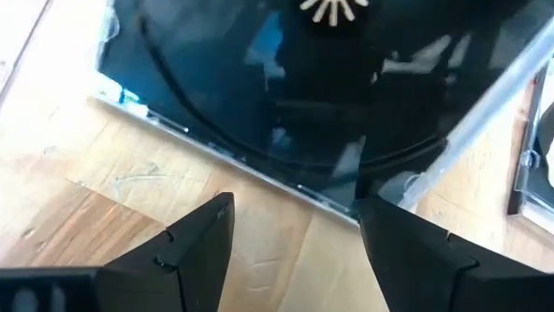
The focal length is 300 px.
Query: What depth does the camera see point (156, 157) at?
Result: 4.4in
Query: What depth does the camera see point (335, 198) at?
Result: 4.8in
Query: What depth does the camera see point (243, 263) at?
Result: 4.3in
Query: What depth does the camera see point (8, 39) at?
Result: 4.3in
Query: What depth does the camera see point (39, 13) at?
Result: 4.5in
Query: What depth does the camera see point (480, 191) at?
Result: 6.0in
